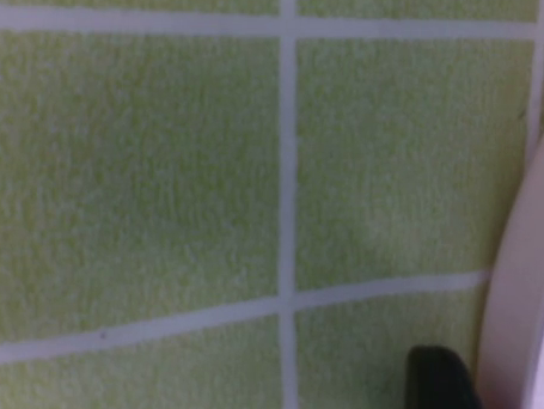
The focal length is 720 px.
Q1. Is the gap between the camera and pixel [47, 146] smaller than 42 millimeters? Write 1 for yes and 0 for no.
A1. 0

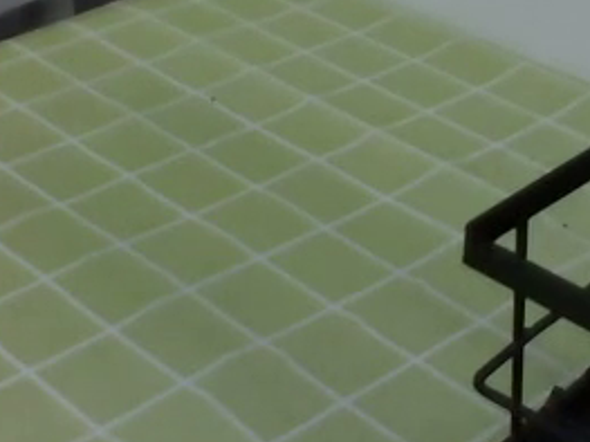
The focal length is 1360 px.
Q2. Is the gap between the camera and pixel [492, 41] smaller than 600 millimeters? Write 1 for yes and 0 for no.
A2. 0

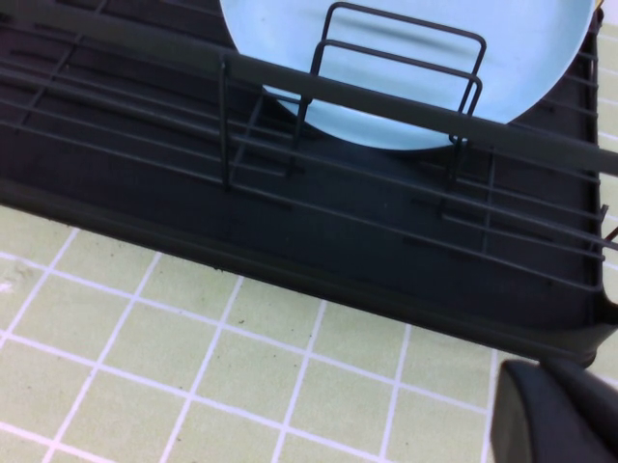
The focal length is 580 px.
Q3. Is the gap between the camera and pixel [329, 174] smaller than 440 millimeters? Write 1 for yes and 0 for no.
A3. 1

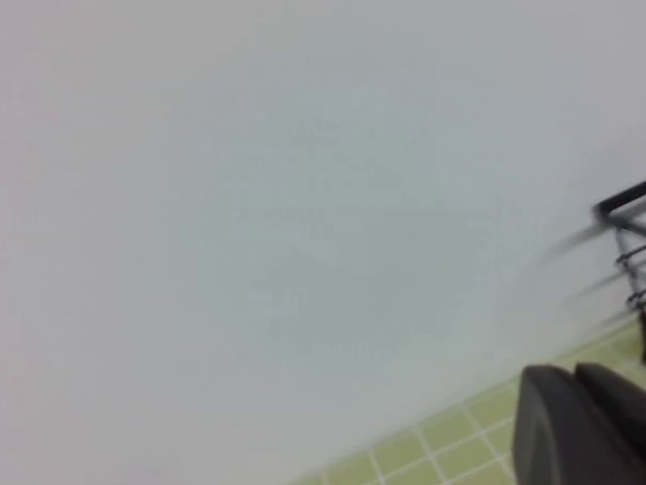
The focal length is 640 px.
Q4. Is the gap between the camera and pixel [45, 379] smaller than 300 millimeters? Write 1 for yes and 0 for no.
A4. 0

